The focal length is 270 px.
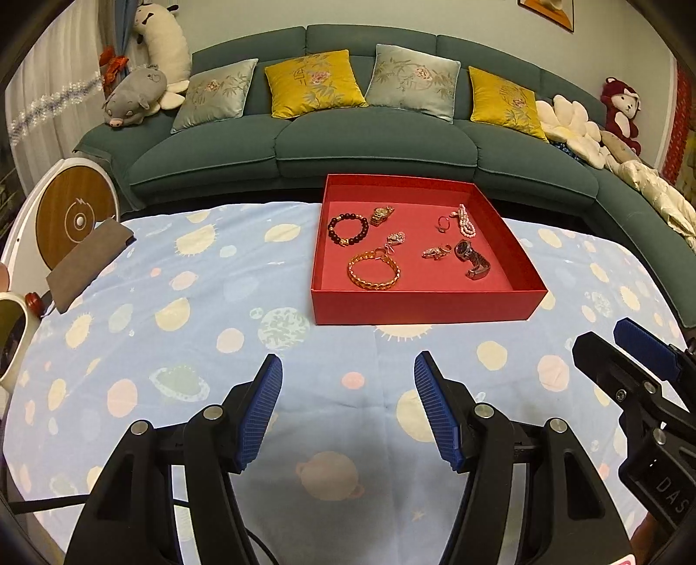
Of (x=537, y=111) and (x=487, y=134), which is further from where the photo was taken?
(x=537, y=111)

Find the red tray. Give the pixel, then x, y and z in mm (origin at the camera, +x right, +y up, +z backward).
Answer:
[426,304], at (69, -11, -235)

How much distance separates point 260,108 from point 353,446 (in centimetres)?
138.9

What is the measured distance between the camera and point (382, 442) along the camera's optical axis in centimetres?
18.5

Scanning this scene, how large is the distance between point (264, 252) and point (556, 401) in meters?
0.38

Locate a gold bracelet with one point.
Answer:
[373,271]

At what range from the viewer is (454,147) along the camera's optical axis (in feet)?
2.57

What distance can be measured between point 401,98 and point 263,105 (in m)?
0.65

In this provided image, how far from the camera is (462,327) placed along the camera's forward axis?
10.12 inches

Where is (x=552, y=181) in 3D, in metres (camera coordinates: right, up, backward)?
(0.803, 0.438, -0.774)

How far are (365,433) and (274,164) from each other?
88.8 cm

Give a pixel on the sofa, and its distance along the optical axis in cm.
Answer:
[370, 144], 78.2 cm

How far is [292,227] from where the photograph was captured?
0.37m

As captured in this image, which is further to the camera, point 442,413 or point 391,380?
point 391,380

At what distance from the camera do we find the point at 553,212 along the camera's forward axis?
1026 mm

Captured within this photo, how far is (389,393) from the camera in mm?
213

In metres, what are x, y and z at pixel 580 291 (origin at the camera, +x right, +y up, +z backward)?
(0.345, 0.001, -0.292)

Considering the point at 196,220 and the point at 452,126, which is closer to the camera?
the point at 196,220

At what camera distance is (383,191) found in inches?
15.72

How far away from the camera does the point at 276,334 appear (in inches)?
9.95
